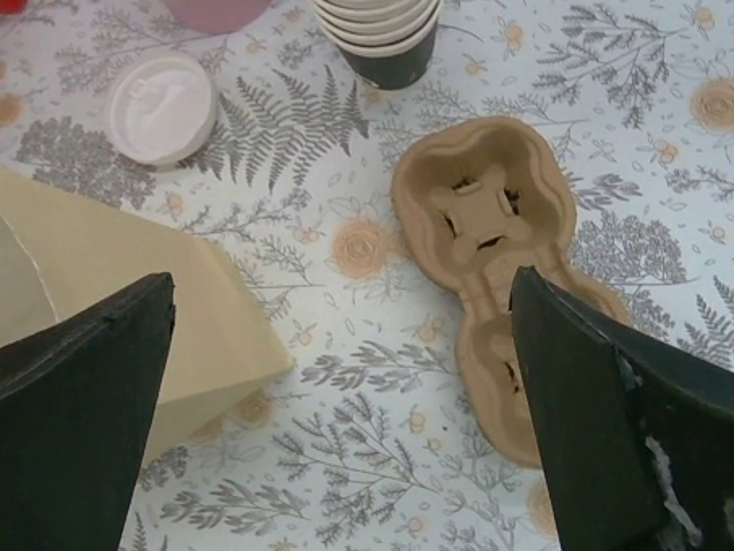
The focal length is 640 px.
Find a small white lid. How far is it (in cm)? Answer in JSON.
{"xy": [161, 111], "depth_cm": 50.7}
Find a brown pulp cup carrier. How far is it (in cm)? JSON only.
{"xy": [485, 208], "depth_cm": 44.0}
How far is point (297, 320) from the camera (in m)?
0.473
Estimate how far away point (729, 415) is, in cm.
6.8
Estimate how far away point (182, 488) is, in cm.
46.2
